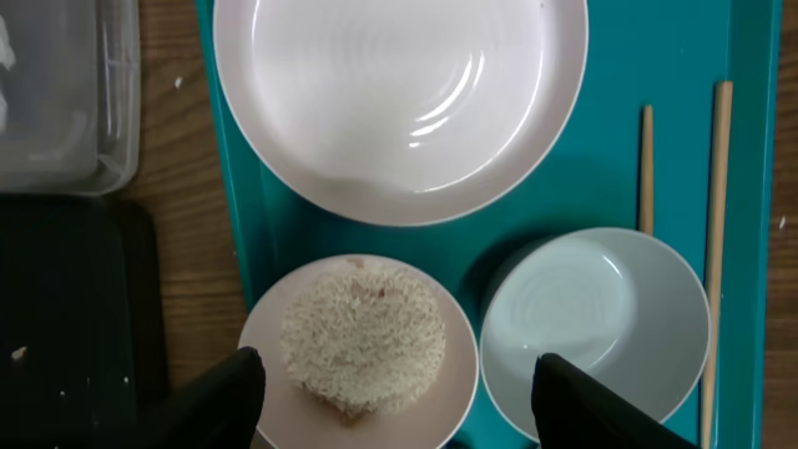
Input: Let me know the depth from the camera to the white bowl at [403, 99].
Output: From the lens, the white bowl at [403, 99] is about 225 mm away.
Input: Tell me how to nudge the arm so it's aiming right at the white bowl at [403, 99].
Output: Before approaching the white bowl at [403, 99], the arm must first move 2 mm right and 36 mm up.
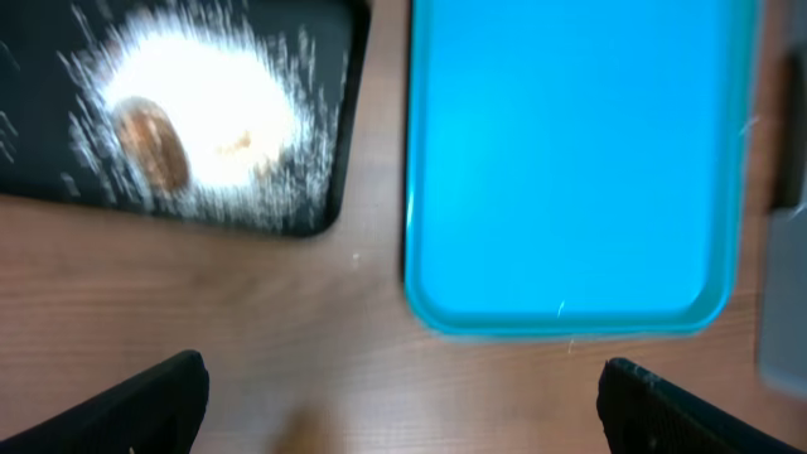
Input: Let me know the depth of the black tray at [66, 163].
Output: From the lens, the black tray is about 275 mm away.
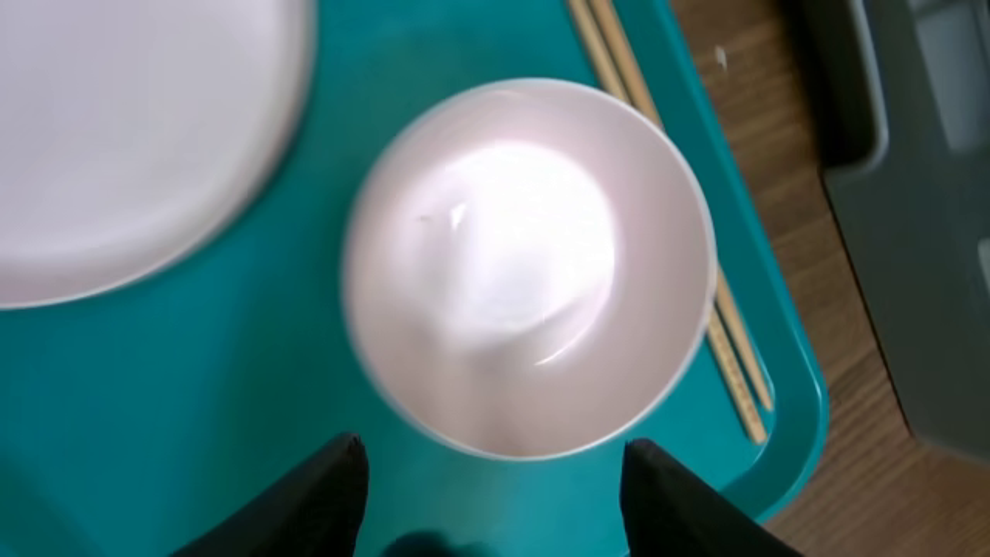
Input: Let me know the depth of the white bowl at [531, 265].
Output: From the lens, the white bowl at [531, 265] is about 203 mm away.
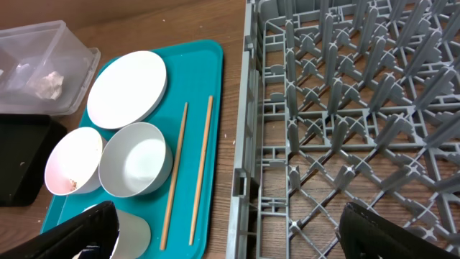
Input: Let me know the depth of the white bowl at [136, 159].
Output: From the lens, the white bowl at [136, 159] is about 408 mm away.
